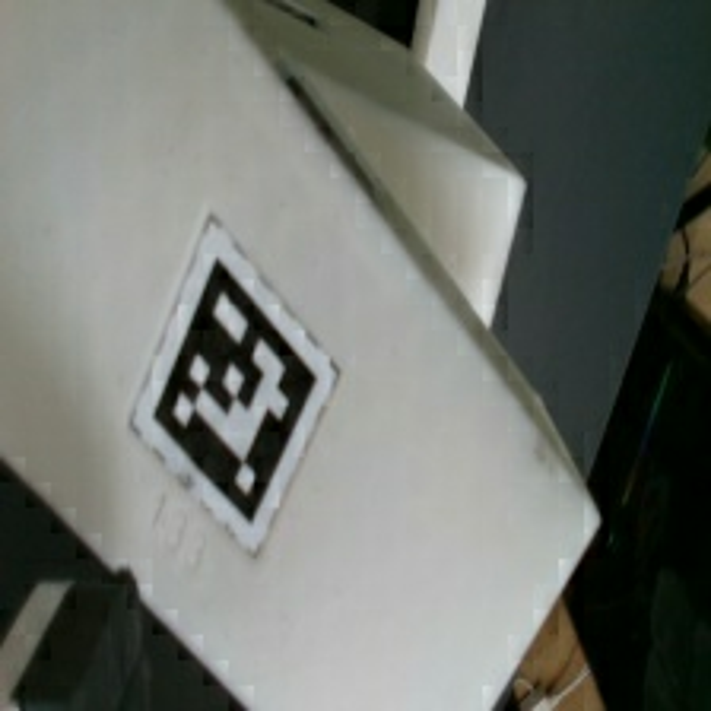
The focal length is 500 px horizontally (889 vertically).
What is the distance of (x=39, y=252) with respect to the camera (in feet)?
0.252

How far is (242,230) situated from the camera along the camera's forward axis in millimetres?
77

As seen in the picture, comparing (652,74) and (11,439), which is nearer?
(11,439)

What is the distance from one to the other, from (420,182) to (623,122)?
0.205m

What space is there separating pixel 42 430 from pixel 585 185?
26.8 centimetres

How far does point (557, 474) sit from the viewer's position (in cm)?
8.7

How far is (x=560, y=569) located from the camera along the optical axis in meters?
0.091

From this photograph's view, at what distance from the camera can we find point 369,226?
7.8cm

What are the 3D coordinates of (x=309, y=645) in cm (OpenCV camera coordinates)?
(-0.9, 3.0, 9.2)

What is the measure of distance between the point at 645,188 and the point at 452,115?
0.194 meters

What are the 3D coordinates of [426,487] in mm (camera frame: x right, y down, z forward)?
(11, 13, 87)

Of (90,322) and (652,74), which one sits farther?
(652,74)

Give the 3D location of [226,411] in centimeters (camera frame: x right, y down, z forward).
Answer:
(-2.2, 0.6, 8.3)

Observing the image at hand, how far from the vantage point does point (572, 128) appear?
0.876 feet

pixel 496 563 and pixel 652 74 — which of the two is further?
pixel 652 74

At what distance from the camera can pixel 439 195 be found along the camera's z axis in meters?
0.119

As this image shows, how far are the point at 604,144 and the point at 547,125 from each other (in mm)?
35

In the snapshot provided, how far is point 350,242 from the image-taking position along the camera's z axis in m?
0.078

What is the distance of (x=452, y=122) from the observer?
135mm

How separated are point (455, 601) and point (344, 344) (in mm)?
34

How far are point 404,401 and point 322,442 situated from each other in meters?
0.014
